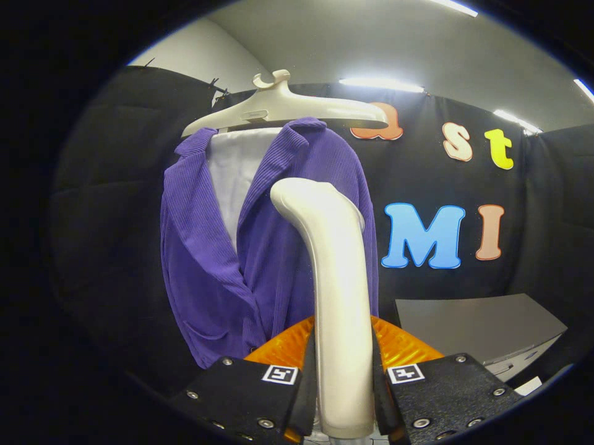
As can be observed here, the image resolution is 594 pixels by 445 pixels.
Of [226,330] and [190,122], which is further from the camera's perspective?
[190,122]

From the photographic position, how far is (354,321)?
94 millimetres

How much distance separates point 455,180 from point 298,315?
871 millimetres

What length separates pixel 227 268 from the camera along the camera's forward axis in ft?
0.819

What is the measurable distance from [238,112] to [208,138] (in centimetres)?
7.1

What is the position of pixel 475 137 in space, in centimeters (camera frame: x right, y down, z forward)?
(82.3, -50.8, 61.2)

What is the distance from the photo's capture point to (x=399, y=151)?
0.732 metres

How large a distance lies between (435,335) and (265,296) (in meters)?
0.365

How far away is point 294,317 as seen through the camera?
0.239 m

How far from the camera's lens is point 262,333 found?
23.6 cm

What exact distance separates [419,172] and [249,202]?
76.5cm

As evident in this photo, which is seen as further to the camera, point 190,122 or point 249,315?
point 190,122

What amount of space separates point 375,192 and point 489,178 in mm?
588

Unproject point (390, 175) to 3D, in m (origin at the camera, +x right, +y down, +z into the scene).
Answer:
(0.372, -0.229, 0.748)

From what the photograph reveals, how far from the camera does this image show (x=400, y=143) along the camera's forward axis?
28.73 inches

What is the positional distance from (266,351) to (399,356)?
6.8 cm

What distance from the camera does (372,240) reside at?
0.830 ft

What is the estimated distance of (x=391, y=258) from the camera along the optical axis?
0.754 meters

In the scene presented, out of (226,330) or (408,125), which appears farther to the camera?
(408,125)

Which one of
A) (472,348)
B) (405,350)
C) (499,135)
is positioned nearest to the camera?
(405,350)

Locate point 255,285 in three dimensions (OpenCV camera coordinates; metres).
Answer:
(-0.056, 0.090, 0.245)

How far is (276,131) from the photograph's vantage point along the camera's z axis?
0.249 meters

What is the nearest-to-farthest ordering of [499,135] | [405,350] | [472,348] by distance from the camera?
1. [405,350]
2. [472,348]
3. [499,135]
